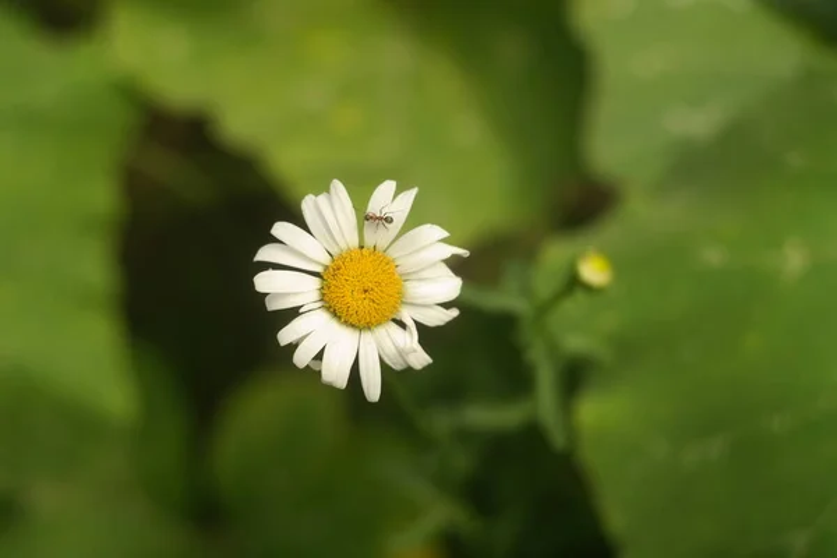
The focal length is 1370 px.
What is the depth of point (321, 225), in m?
0.230
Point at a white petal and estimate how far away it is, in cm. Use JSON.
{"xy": [368, 366], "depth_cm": 22.5}
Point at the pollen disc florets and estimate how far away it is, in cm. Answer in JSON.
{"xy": [362, 288], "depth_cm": 22.9}
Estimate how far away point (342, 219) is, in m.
0.230
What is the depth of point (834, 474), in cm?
29.8
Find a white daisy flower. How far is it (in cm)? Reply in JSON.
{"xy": [360, 286], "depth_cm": 22.9}
